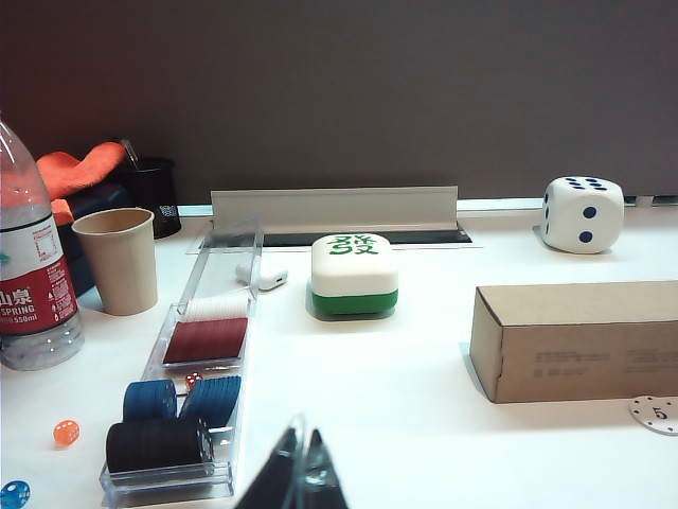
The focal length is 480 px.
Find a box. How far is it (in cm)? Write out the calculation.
Location: (594, 339)
Opposite edges: (573, 285), (576, 399)
Span in pixels = √((576 - 573)² + (399 - 285)²) = 114 px
Actual span ≈ 8.7 cm
Distance = focal length · actual span / span in pixels = 480 · 8.7 / 114 = 36.6 cm
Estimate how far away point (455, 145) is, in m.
0.72
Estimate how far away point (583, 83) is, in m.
0.69
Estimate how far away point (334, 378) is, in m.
0.39
